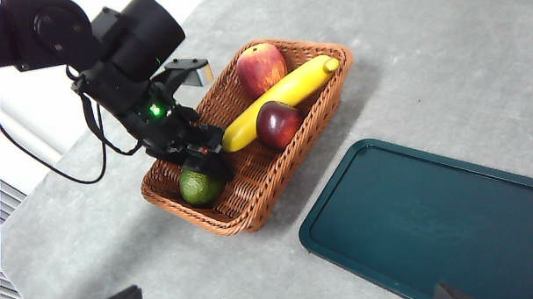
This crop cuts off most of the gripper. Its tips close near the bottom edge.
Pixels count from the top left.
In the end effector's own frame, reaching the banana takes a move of 32 mm to the right, 42 mm up and 422 mm forward.
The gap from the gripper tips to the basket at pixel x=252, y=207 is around 319 mm.
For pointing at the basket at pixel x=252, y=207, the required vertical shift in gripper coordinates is down.
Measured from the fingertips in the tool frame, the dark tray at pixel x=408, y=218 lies 129 mm to the right, 98 mm down and 284 mm forward.
